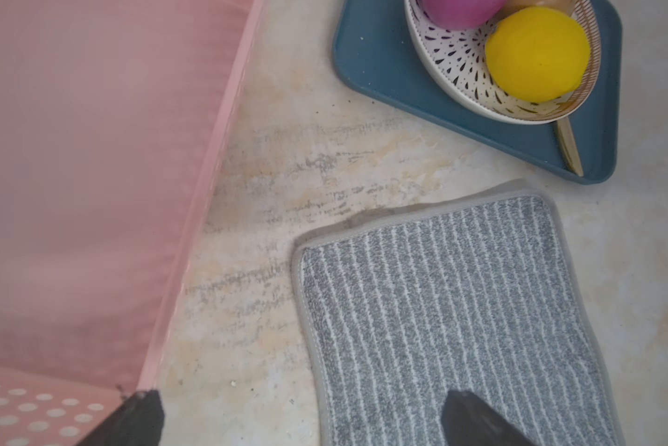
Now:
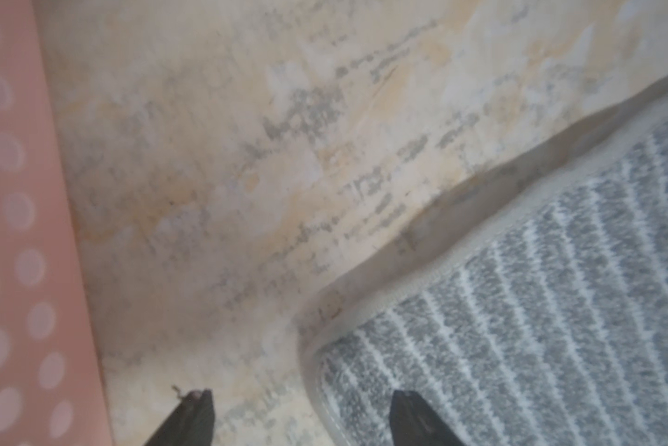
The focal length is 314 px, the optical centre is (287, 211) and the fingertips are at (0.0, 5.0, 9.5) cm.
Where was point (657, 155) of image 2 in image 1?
[442, 224]
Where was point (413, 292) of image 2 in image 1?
[346, 238]
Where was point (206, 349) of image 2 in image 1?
[251, 237]
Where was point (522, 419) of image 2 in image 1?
[381, 319]
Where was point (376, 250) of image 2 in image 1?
[335, 222]
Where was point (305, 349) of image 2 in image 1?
[295, 250]
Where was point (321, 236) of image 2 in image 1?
[315, 208]
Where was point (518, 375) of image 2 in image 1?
[382, 296]
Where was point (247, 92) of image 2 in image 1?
[303, 147]
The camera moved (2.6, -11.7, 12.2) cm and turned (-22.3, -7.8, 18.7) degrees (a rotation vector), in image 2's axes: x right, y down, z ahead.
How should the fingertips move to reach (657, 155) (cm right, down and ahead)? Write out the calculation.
Same point in image 1: (442, 224)
Lens distortion: small
Without the rotation = (442, 224) rotated by (22.3, 7.8, -18.7) degrees = (492, 24)
Disparity in x = 492 − 657 = -165 px
Pixels from centre = 492 − 287 = 205 px
Depth = (focal length × move right − pixels from centre × move ahead) / disparity = (314 × 2.6 − 205 × 12.2) / (-165) = (816.4 − 2501) / (-165) = -1684.6 / (-165) = 10.2 cm
Right of the camera = (x − centre x) × depth / focal length = (657 − 287) × 10.2 / 314 = 12.0 cm
Down from the camera = (y − centre y) × depth / focal length = (155 − 211) × 10.2 / 314 = -1.8 cm
Offset = (right, down, depth) − fingertips = (12.0, -1.8, 10.2) − (0.0, 5.0, 9.5) = (12.0, -6.8, 0.7) cm
Between the fingers? no
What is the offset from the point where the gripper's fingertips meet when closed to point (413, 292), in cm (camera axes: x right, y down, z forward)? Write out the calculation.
Same point in image 1: (346, 238)
Lens distortion: small
Without the rotation = (346, 238) rotated by (22.3, 7.8, -18.7) degrees = (381, 83)
Disparity in y = 83 − 292 = -209 px
Pixels from centre = 83 − 211 = -128 px
Depth = (focal length × move down − pixels from centre × move ahead) / disparity = (314 × (-11.7) − (-128) × 12.2) / (-209) = (-3673.8 − (-1561.6)) / (-209) = -2112.2 / (-209) = 10.1 cm
Right of the camera ≈ 4.1 cm
Down from the camera ≈ 2.4 cm
Offset = (right, down, depth) − fingertips = (4.1, 2.4, 10.1) − (0.0, 5.0, 9.5) = (4.1, -2.6, 0.6) cm
Between the fingers? no
